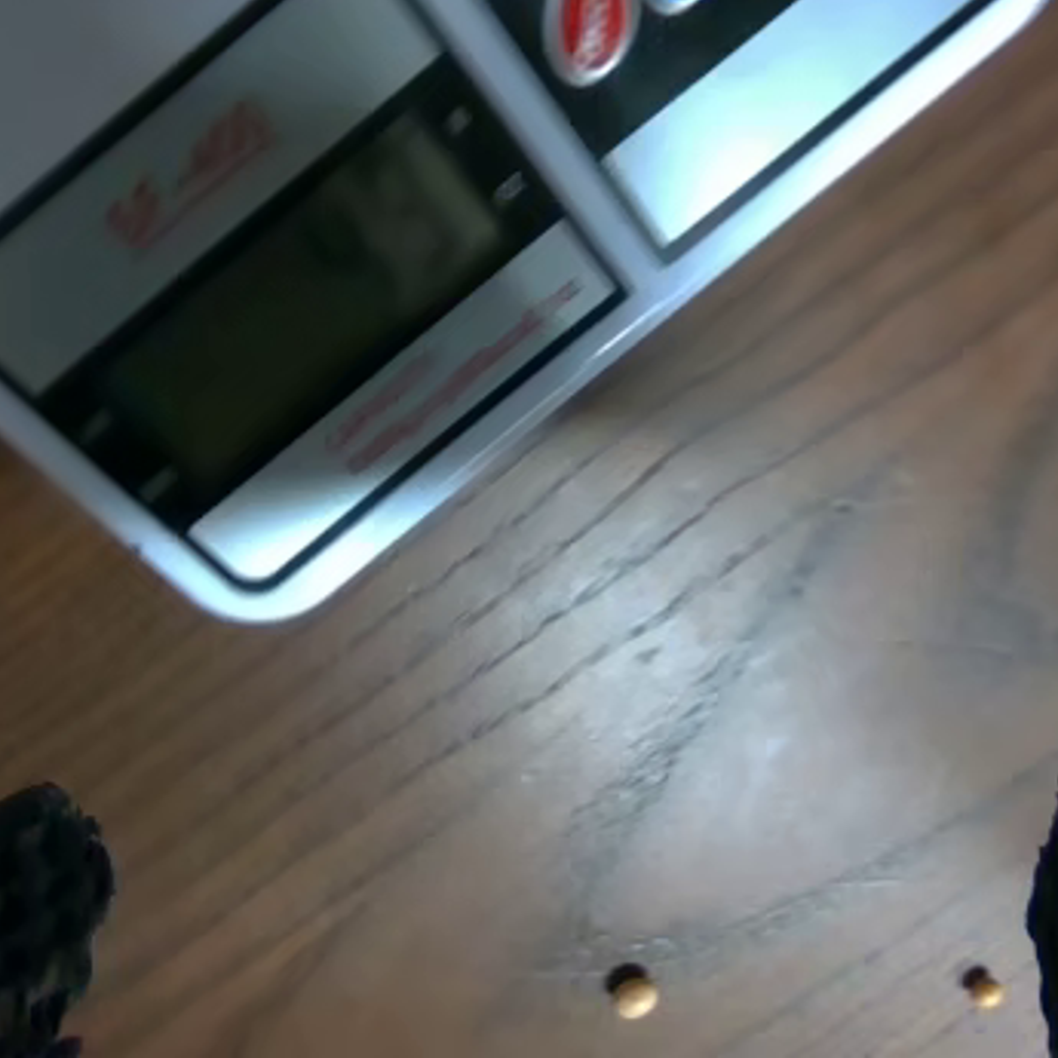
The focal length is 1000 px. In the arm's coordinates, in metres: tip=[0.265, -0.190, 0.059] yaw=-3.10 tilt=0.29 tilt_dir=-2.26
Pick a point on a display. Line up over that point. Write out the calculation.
Display: pixel (314, 305)
Going straight down, the gripper lands at: (484, 611)
Gap right in the image ≈ -0.024 m
Gap up in the image ≈ 0.050 m
Image right, in the arm's axes = (cos(yaw), sin(yaw)) = (cos(-3.10), sin(-3.10)) = (-0.999, -0.042)
Image up, in the arm's axes = (-sin(yaw), cos(yaw)) = (0.042, -0.999)
Move = gap right × image right + gap up × image up = -0.024 × (-0.999, -0.042) + 0.050 × (0.042, -0.999) = (0.026, -0.049) m
New position = tip + move = (0.265, -0.190) + (0.026, -0.049) = (0.291, -0.239) m
Length of the move = √(0.026² + (-0.049)²) = 0.055 m
Lined up already (within 0.02 m)? 0.055 ≥ 0.02, so no
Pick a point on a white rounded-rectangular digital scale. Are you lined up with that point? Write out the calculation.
White rounded-rectangular digital scale: pixel (259, 210)
Going straight down, the gripper lands at: (484, 611)
Gap right in the image ≈ -0.029 m
Gap up in the image ≈ 0.061 m
Image right, in the arm's axes = (cos(yaw), sin(yaw)) = (cos(-3.10), sin(-3.10)) = (-0.999, -0.042)
Image up, in the arm's axes = (-sin(yaw), cos(yaw)) = (0.042, -0.999)
Move = gap right × image right + gap up × image up = -0.029 × (-0.999, -0.042) + 0.061 × (0.042, -0.999) = (0.032, -0.060) m
New position = tip + move = (0.265, -0.190) + (0.032, -0.060) = (0.297, -0.250) m
Length of the move = √(0.032² + (-0.060)²) = 0.068 m
Lined up (within 0.02 m)? 0.068 ≥ 0.02, so no
